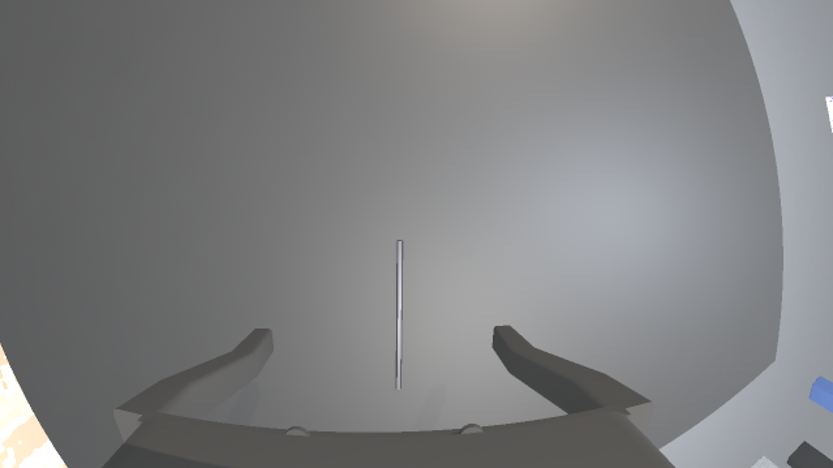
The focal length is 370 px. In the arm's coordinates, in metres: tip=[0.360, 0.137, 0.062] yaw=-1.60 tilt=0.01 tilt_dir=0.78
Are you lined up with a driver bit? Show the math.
Driver bit: at (399, 312)
Where the gripper would land: (383, 307)
Gap right in the picture: about 0.008 m
Gap up in the picture: about -0.002 m
Picture right, in the arm's axes = (cos(yaw), sin(yaw)) = (cos(-1.60), sin(-1.60)) = (-0.029, -1.000)
Picture up, in the arm's axes = (-sin(yaw), cos(yaw)) = (1.000, -0.029)
Move = gap right * picture right + gap up * picture up = 0.008 * (-0.029, -1.000) + (-0.002) * (1.000, -0.029) = (-0.002, -0.008) m
Target = tip + move = (0.360, 0.137) + (-0.002, -0.008) = (0.358, 0.129) m
Distance to move = sqrt((-0.002)^2 + (-0.008)^2) = 0.008 m
Lined up (within 0.02 m)? 0.008 < 0.02, so yes
